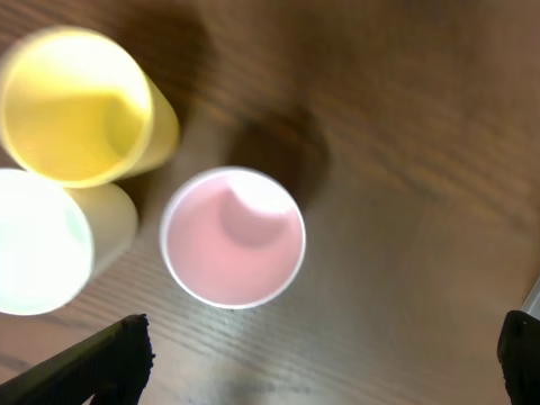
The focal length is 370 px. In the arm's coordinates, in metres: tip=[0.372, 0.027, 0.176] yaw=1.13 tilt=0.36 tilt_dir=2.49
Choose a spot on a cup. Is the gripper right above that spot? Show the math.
Cup: pixel (43, 234)
Spot straight below the gripper: (300, 245)
Gap right in the picture: about -0.148 m
Gap up in the picture: about 0.001 m
Picture right, in the arm's axes = (cos(yaw), sin(yaw)) = (cos(1.13), sin(1.13)) = (0.427, 0.904)
Picture up, in the arm's axes = (-sin(yaw), cos(yaw)) = (-0.904, 0.427)
Move = gap right * picture right + gap up * picture up = -0.148 * (0.427, 0.904) + 0.001 * (-0.904, 0.427) = (-0.064, -0.133) m
Target = tip + move = (0.372, 0.027) + (-0.064, -0.133) = (0.308, -0.106) m
Length of the move = sqrt((-0.064)^2 + (-0.133)^2) = 0.148 m
Lined up (within 0.02 m)? 0.148 >= 0.02, so no
